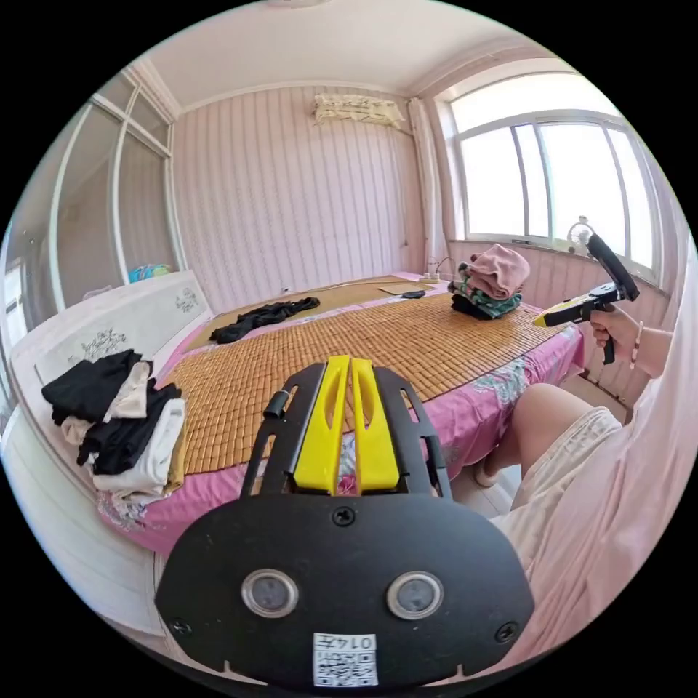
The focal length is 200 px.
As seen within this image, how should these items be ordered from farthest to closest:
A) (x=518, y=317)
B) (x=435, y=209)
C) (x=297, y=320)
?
(x=435, y=209)
(x=297, y=320)
(x=518, y=317)

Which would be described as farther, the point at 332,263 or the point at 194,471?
the point at 332,263

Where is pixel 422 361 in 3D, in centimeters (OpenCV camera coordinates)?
(30.0, 2.1, 85.6)

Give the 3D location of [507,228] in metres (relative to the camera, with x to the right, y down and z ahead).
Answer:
(1.812, -1.501, 1.705)

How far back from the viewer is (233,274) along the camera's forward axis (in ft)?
7.266

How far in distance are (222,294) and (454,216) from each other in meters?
3.291

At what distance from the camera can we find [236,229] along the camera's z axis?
1.955m

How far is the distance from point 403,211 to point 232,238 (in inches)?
92.93

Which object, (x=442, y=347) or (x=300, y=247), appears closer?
(x=442, y=347)

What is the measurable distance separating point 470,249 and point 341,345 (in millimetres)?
2460

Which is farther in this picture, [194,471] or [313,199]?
[313,199]

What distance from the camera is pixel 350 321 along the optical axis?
1382 mm

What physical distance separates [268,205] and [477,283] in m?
2.409

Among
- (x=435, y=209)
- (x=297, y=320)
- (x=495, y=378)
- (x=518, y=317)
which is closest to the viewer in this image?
(x=495, y=378)

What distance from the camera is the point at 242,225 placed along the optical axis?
6.416 feet

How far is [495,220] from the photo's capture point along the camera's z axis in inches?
71.85

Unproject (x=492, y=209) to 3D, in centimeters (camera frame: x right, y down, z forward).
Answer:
(172.7, -182.1, 178.9)

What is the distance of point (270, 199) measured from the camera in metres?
1.916

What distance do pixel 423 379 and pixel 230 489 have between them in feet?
2.440

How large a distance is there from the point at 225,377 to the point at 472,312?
1.534 meters

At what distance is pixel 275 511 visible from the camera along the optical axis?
4.7cm

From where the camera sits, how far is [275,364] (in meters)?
1.005

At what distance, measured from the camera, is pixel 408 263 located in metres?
2.894
